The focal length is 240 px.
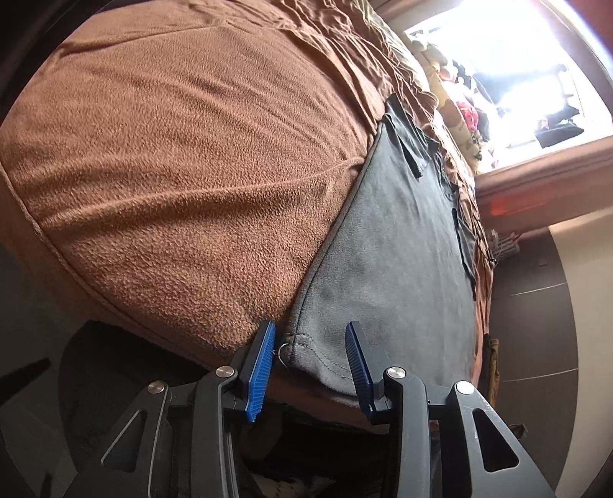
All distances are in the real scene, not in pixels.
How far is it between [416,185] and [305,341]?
13.12 inches

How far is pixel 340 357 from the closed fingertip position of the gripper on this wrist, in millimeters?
30

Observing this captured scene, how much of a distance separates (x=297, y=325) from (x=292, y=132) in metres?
0.146

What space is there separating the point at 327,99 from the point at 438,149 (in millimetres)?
521

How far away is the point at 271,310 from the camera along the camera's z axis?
11.7 cm

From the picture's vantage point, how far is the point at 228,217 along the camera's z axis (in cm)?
11.3

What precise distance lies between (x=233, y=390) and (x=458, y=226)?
2.246 feet

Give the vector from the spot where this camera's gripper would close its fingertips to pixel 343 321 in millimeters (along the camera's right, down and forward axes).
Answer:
(23, 1, 17)

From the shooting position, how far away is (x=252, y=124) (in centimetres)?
14.0

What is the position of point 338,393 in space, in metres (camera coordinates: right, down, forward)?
(0.019, 0.077, 0.129)

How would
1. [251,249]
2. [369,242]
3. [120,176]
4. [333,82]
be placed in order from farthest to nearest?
[333,82] > [369,242] > [251,249] > [120,176]

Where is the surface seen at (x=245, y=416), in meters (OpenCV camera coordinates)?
(-0.019, 0.047, 0.061)

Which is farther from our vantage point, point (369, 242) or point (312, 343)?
point (369, 242)

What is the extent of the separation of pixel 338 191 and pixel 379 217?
0.050 metres

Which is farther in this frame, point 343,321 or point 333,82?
point 333,82

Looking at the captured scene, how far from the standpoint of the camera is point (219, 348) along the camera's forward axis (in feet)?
0.320

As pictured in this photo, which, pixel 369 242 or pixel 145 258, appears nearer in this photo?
pixel 145 258

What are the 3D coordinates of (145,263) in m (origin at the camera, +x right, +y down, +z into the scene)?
(-0.066, -0.001, 0.080)

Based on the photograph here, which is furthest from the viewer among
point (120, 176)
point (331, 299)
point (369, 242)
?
point (369, 242)

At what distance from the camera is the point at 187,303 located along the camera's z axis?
0.090 metres

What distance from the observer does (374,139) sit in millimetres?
275

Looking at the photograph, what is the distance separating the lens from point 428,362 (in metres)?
0.237

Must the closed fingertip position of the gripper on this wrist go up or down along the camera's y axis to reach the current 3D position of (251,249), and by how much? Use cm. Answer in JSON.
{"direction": "up", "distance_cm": 4.3}

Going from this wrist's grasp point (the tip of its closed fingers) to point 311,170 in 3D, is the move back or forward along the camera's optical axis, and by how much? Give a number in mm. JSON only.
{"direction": "forward", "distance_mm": 41}

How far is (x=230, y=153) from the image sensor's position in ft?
0.401

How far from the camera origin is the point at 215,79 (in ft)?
0.409

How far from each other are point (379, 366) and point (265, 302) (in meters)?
0.063
